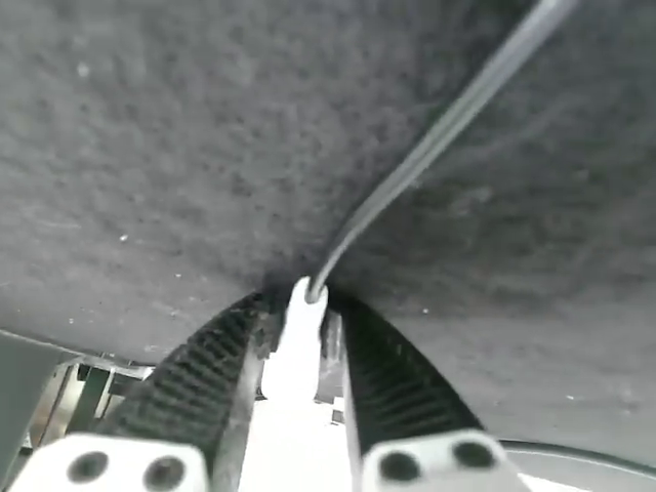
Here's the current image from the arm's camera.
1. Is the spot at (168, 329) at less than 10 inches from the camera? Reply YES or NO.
YES
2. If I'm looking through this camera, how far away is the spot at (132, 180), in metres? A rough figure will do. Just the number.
0.09
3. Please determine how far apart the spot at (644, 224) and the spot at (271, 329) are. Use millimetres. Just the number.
83
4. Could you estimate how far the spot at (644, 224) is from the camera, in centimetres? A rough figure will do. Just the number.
7
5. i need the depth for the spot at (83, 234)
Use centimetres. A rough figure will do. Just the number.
12
